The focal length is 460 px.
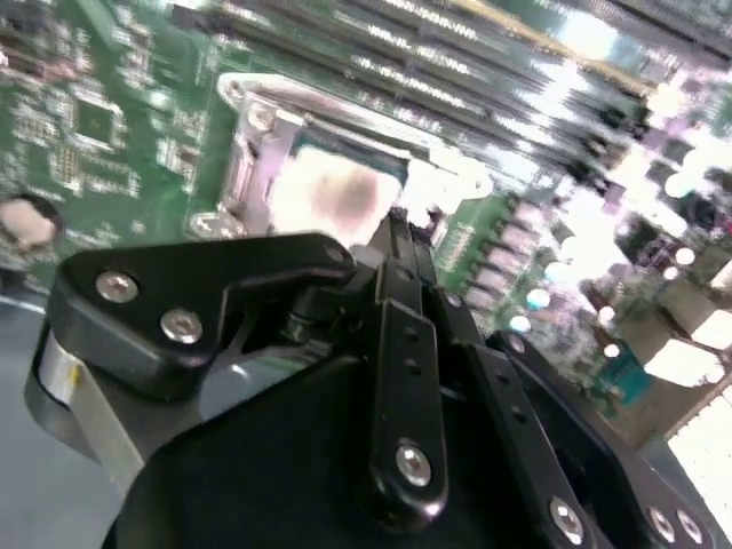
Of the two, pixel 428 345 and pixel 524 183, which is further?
pixel 524 183

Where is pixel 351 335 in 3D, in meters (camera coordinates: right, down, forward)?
(-0.003, 0.015, 0.105)

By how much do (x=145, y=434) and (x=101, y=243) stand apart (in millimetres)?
151

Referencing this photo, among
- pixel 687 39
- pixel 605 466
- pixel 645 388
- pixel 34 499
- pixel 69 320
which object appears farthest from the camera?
pixel 645 388

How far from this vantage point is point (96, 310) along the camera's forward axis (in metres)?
0.066

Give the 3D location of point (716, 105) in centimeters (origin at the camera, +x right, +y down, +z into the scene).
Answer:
(12.1, -5.7, 15.4)

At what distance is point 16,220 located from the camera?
17.8 cm

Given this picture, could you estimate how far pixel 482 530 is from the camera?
6.5 cm

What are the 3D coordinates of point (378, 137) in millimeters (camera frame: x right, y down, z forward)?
(5, -47, 160)

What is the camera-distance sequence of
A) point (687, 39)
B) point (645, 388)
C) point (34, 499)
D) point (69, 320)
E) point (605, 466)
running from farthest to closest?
point (645, 388) → point (34, 499) → point (687, 39) → point (605, 466) → point (69, 320)

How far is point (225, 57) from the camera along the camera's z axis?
150 millimetres

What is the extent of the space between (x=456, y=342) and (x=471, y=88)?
0.304ft

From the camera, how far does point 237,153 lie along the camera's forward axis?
0.163 metres

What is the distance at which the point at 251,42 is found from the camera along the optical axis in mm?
147

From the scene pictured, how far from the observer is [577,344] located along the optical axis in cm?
21.0

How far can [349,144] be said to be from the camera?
0.526 feet

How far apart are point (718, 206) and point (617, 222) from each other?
32 millimetres

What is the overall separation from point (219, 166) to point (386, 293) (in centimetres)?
9.9

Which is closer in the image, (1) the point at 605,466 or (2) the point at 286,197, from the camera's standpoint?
(1) the point at 605,466

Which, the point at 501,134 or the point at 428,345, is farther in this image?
the point at 501,134

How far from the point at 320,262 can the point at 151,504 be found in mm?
64

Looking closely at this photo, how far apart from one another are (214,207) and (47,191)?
0.219 feet

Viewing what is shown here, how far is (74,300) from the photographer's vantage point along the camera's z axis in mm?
67
